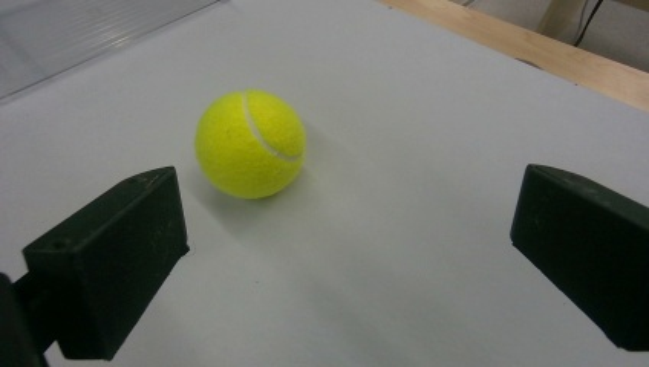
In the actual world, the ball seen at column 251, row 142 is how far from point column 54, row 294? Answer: Around 129 mm.
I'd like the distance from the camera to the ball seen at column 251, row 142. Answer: Around 179 mm.
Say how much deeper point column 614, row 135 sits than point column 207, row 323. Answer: Around 75 mm.
